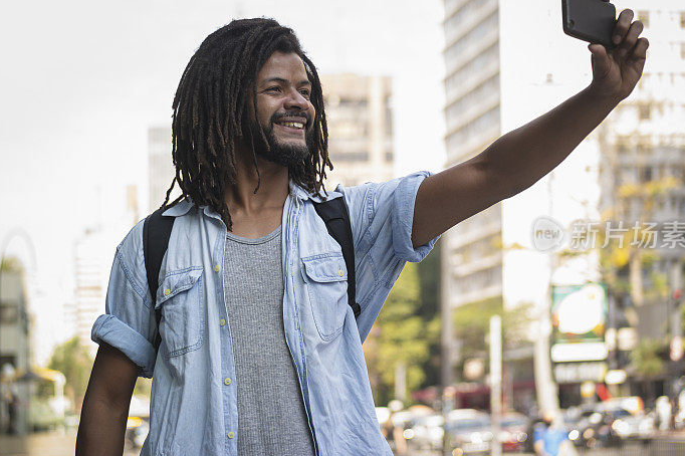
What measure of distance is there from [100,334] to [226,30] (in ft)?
2.13

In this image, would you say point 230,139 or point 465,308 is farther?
point 465,308

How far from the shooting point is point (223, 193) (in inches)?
79.9

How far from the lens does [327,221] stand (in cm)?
199

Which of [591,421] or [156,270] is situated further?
[591,421]

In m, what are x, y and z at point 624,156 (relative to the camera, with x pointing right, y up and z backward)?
(2.76, 0.70, -10.25)

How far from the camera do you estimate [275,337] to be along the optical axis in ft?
6.07

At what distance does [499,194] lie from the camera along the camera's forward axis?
1.79 m

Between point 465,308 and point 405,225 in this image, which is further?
point 465,308

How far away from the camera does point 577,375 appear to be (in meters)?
15.2

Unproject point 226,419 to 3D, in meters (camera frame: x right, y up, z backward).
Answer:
(-0.20, -0.33, -1.79)

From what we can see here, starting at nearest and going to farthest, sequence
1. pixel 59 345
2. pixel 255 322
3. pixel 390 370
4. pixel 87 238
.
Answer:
pixel 255 322 → pixel 87 238 → pixel 59 345 → pixel 390 370

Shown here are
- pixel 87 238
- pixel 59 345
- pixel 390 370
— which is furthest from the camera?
pixel 390 370

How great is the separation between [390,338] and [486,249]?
2380 centimetres

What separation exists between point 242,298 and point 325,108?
20.7 inches

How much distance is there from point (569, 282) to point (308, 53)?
9327 millimetres

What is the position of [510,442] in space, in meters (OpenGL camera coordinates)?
(4.55, -5.80, -28.23)

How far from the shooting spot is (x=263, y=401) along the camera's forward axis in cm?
182

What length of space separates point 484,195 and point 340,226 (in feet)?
1.02

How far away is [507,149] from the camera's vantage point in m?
1.76

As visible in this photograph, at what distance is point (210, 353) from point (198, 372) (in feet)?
0.17

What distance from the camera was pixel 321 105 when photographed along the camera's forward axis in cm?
217

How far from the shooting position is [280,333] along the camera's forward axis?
6.08 ft
